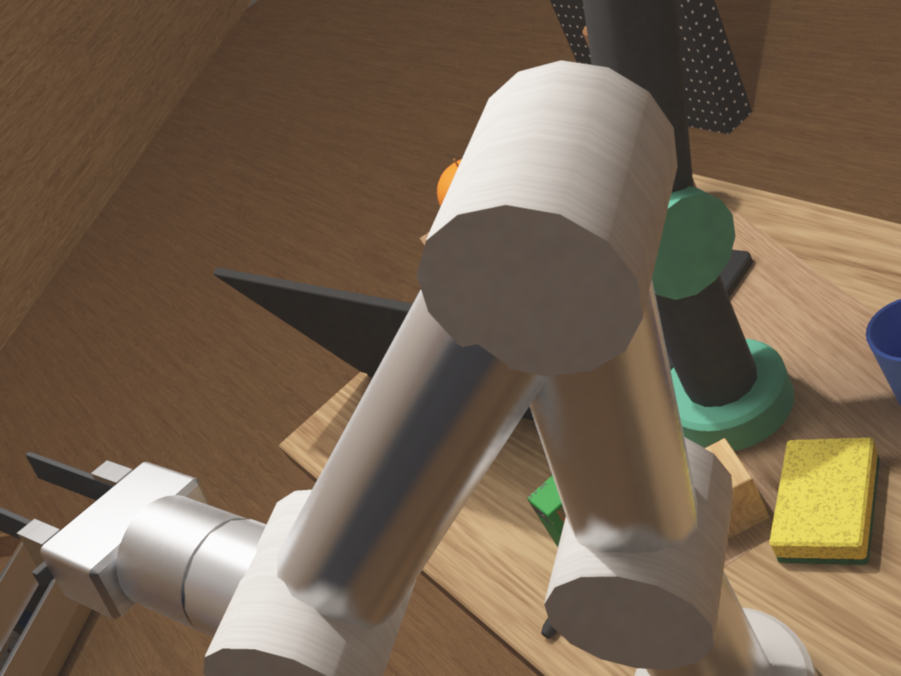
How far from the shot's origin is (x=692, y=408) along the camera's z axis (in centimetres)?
89.1

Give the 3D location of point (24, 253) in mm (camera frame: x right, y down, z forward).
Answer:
(-1541, -306, 3974)

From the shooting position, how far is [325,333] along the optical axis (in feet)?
3.513

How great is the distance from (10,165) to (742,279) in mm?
3542

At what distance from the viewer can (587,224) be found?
0.404 meters

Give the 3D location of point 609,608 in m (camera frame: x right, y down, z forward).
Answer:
(0.084, 0.144, 0.584)

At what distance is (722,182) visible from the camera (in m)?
1.158

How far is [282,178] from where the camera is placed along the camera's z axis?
149.54 inches

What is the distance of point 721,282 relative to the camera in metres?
0.833

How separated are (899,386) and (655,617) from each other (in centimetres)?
32.9

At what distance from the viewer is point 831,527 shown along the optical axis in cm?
76.5

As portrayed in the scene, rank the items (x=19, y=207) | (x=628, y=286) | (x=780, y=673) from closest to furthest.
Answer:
(x=628, y=286) < (x=780, y=673) < (x=19, y=207)

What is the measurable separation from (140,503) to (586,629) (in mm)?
289

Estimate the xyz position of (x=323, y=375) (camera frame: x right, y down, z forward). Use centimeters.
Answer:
(-32.3, 9.7, 280.3)

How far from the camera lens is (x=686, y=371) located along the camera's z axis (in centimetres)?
86.5

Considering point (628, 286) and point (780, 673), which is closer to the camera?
point (628, 286)

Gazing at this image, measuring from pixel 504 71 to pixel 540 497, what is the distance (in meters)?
2.967

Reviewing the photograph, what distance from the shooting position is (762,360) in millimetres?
895

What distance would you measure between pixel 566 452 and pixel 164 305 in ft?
10.270

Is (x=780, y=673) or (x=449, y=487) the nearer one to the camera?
(x=449, y=487)

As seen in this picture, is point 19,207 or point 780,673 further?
point 19,207

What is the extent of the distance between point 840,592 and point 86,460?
2.605 metres

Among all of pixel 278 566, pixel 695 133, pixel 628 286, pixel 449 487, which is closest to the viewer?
pixel 628 286
